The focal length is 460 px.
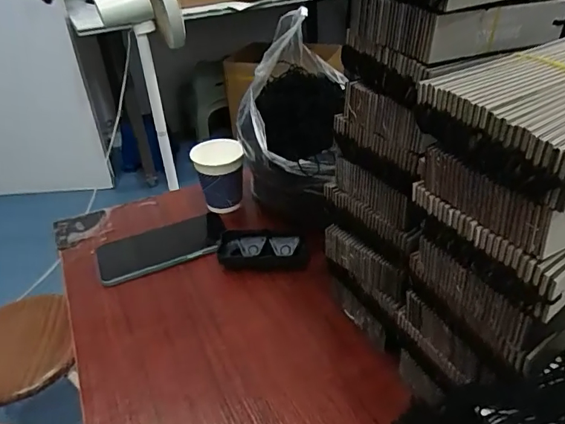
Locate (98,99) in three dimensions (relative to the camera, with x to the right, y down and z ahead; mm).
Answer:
(-864, -528, 2168)

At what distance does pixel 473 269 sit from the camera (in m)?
0.295

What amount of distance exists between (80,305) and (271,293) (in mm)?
215

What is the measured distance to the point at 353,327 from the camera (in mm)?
503

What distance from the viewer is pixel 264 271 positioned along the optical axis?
56.5 cm

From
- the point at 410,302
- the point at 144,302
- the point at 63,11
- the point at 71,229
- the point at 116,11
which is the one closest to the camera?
the point at 410,302

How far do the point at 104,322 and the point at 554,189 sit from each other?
1.495ft

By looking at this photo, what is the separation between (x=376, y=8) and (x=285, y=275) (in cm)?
33.0

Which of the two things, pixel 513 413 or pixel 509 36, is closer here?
pixel 513 413

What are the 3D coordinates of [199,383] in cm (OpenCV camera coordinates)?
(-7.7, 15.8, 44.6)

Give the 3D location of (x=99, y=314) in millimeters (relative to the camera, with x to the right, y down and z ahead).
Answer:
(-200, 111, 524)

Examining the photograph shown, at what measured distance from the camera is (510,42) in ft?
1.077

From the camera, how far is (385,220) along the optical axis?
15.74 inches

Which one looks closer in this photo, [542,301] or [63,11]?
[542,301]

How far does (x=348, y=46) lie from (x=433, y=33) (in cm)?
10.2

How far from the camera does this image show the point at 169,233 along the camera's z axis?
0.615 metres

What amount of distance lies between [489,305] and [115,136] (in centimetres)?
227.1

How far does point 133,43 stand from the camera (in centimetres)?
163.5

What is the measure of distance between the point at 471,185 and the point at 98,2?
5.421 ft

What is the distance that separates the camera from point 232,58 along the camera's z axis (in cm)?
217.7

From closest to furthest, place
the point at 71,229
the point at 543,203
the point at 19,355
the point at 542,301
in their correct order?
1. the point at 543,203
2. the point at 542,301
3. the point at 71,229
4. the point at 19,355

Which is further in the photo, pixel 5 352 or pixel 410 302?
pixel 5 352

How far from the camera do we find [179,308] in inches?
20.92
